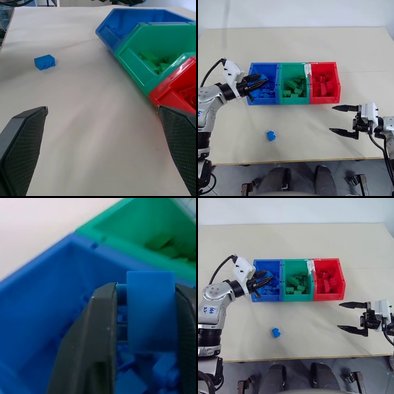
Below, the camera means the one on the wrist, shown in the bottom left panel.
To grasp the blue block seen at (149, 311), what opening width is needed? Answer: ~1.8 cm.
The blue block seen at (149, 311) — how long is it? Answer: ~3.0 cm.
